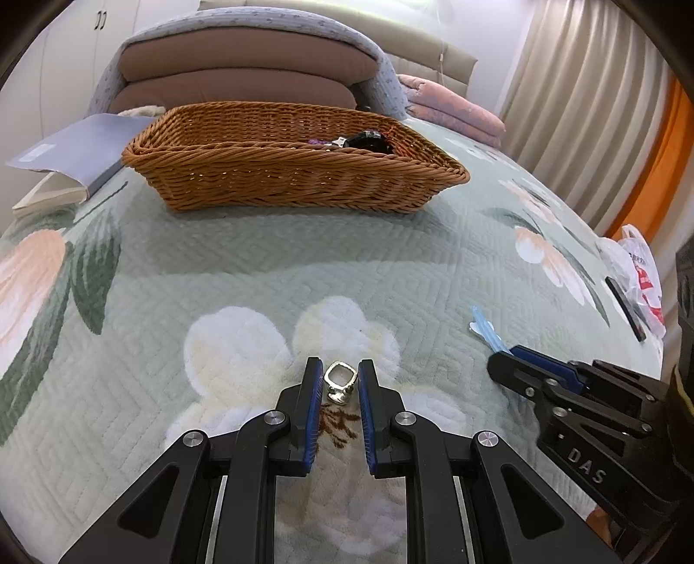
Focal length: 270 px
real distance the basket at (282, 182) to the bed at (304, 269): 7.1 cm.
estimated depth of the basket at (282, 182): 18.1 cm.
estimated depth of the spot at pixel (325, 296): 15.6 cm.
